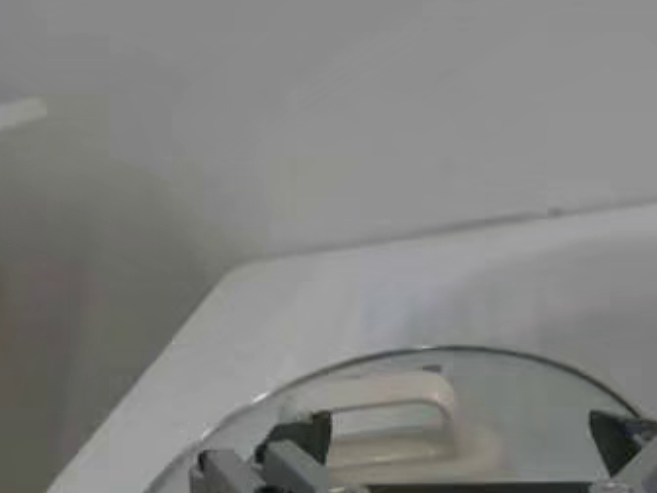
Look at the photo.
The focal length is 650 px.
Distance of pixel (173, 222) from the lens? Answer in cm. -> 74.2 cm
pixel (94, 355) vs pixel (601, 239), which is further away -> pixel (94, 355)
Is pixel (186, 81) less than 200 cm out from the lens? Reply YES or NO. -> YES
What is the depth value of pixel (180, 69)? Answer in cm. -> 67.4 cm
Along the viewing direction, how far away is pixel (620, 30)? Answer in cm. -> 57.0 cm
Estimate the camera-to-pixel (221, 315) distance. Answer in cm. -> 62.0 cm
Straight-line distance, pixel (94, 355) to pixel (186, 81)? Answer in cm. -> 36.6 cm
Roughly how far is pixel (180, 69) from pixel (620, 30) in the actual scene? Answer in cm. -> 42.5 cm
